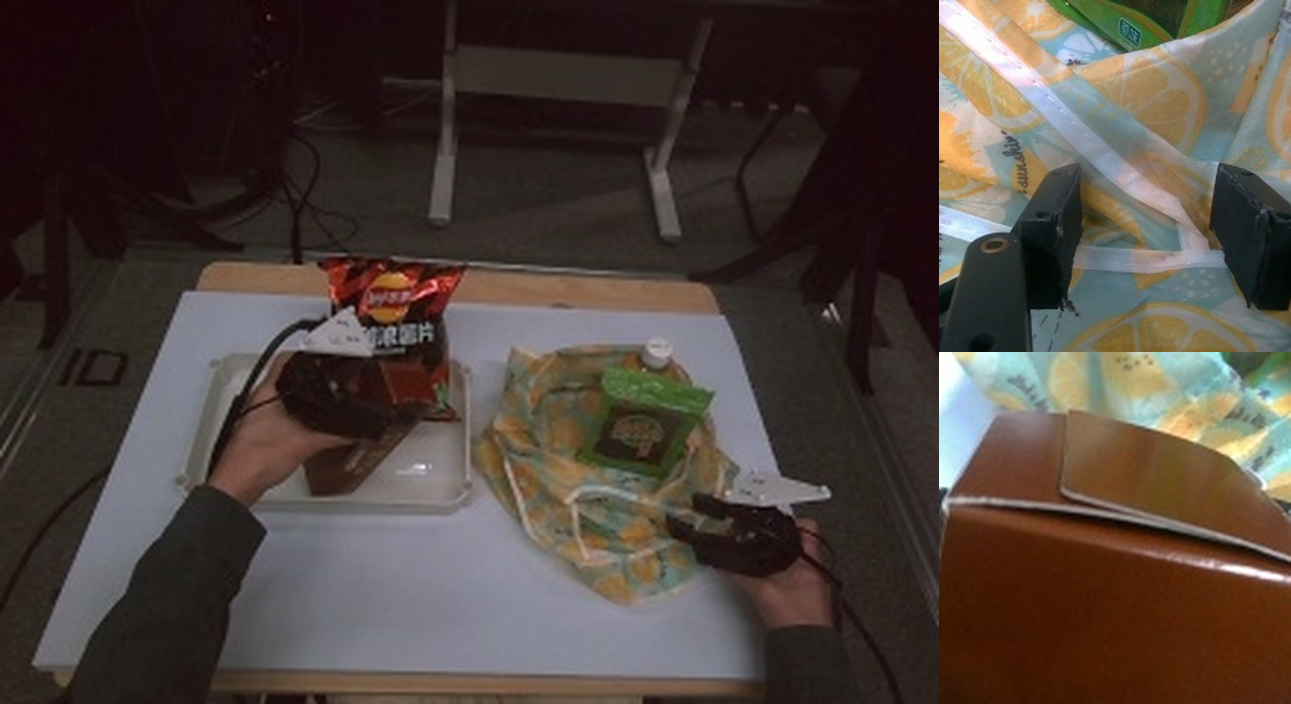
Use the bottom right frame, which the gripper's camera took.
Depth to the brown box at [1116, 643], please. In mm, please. 75 mm
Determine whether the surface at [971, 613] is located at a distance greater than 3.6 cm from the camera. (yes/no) Yes
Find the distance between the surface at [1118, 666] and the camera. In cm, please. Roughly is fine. 8 cm
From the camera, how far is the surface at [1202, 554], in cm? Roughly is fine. 7 cm
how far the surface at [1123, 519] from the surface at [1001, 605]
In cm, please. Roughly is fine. 2 cm
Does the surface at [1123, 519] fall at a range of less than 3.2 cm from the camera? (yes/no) No
